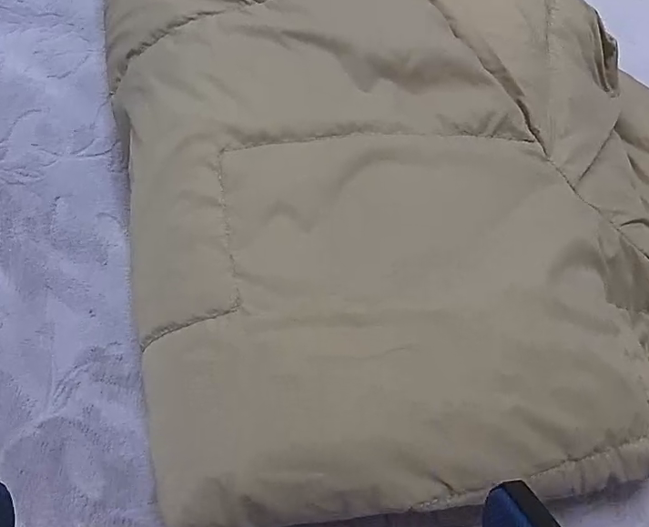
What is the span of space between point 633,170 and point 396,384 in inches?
8.34

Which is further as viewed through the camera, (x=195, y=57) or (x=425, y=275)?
(x=195, y=57)

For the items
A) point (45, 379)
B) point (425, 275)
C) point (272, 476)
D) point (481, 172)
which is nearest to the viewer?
point (272, 476)

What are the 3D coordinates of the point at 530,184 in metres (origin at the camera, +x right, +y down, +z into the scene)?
(0.080, -0.032, 0.208)

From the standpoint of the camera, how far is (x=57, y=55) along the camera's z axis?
0.31 m

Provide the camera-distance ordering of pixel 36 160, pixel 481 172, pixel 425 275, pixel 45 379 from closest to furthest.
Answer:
1. pixel 425 275
2. pixel 481 172
3. pixel 45 379
4. pixel 36 160

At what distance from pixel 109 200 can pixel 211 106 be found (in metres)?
0.11

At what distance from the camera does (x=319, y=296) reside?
174mm

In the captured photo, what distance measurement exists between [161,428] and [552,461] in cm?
13.3

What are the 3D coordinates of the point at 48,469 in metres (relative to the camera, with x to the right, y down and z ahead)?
(-0.119, 0.089, 0.213)

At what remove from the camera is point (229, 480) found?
16.2 cm

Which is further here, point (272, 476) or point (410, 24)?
point (410, 24)

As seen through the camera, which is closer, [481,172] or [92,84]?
[481,172]

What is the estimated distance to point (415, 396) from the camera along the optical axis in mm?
164

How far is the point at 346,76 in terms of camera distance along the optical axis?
0.20 metres

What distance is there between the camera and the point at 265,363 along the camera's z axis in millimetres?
167

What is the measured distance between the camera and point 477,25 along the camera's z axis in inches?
9.11

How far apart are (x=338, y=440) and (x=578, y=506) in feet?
0.60

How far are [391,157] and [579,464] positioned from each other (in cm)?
12.7

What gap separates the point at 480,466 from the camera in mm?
165

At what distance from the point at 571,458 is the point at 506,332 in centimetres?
5.1

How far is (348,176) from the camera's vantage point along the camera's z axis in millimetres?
191

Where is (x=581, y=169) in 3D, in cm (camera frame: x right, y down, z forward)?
(11.4, -4.3, 22.9)
